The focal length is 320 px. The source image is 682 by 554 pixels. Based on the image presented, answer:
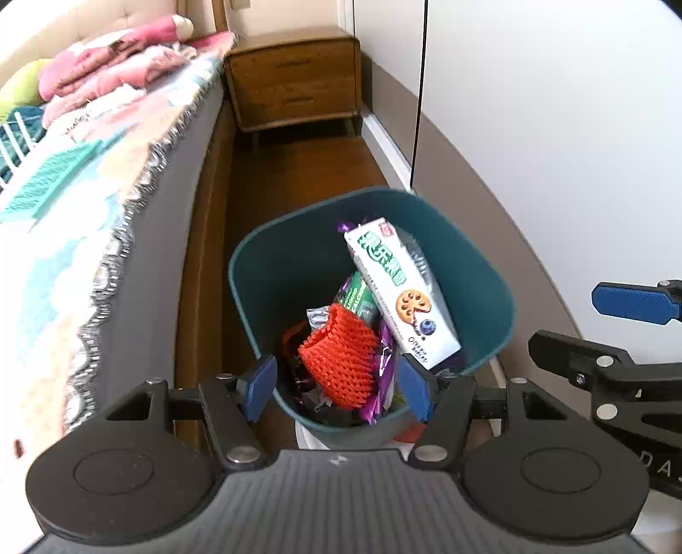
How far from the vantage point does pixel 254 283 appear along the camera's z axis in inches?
12.83

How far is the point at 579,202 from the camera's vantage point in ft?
0.97

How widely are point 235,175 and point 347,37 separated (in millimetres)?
672

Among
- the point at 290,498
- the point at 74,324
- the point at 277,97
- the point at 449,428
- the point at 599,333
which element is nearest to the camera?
the point at 290,498

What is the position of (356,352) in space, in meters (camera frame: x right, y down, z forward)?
(0.018, 0.067, 0.306)

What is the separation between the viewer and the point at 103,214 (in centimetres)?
32.2

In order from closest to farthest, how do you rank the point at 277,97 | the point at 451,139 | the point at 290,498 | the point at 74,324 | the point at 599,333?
1. the point at 290,498
2. the point at 74,324
3. the point at 599,333
4. the point at 451,139
5. the point at 277,97

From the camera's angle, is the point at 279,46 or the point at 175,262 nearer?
the point at 175,262

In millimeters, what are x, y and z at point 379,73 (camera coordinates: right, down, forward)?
(145, -739, 943)

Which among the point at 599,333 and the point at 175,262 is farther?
the point at 175,262

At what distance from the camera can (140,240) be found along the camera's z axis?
0.35 metres

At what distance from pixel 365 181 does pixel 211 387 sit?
1067 mm

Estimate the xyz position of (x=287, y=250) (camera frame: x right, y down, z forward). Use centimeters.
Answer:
(-5.7, -3.7, 35.3)

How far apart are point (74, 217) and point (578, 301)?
683mm

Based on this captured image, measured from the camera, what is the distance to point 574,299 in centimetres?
33.7

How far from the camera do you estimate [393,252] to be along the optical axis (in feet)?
1.10

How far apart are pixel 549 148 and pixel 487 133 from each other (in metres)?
0.15

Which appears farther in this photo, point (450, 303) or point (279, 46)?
point (279, 46)

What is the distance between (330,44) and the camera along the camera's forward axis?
910mm

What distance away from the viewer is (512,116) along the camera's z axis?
37.7 cm

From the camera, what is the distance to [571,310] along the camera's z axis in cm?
34.5

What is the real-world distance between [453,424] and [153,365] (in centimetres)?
37.7

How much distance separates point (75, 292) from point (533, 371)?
0.65m
